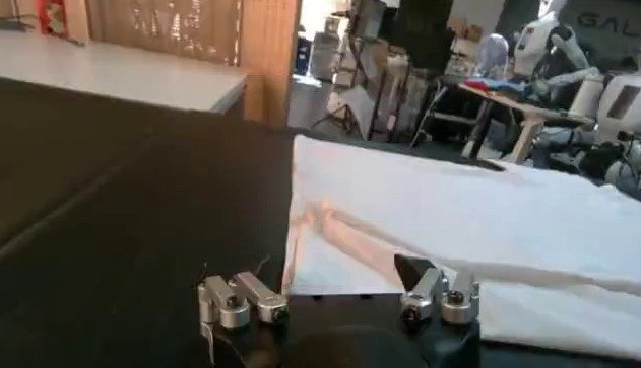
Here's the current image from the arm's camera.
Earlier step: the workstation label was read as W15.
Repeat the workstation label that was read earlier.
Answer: The workstation label was W15.
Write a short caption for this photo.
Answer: A robot gripper hovers at the edge of a dark table with a white cloth spread across it.
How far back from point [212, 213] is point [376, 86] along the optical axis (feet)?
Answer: about 11.9ft
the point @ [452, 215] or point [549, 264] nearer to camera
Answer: point [549, 264]
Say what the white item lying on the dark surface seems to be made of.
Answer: It seems to be made of soft woven fabric.
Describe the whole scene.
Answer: A gripper with metal-jointed fingers is at the bottom of the view, in front of a dark surface with a creased white cloth lying on it. Behind it are a pale tabletop, a wooden panel or post, and a cluttered workspace. White robot-like machines stand around a table at the upper right.
